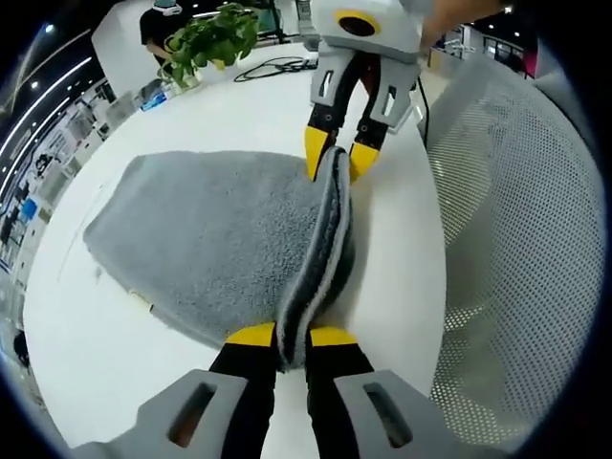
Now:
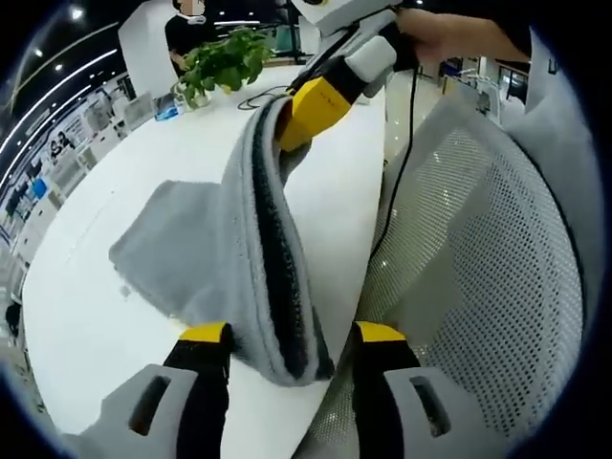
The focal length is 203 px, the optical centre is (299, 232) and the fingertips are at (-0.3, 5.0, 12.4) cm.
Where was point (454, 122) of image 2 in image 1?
[487, 76]
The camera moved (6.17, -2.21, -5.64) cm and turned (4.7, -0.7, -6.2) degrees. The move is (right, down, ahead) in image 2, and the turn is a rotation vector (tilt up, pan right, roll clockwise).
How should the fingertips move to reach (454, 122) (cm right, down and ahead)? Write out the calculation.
In image 1: (487, 76)
Lens distortion: too large to triangulate
Estimated depth ≈ 16.0 cm
Right of the camera ≈ 18.4 cm
Down from the camera ≈ -13.0 cm
From the fingertips = (right, down, depth) - fingertips = (18.4, -13.0, 16.0) - (-0.3, 5.0, 12.4) = (18.7, -18.0, 3.6) cm
If I closed now, would that point be between the fingertips? no
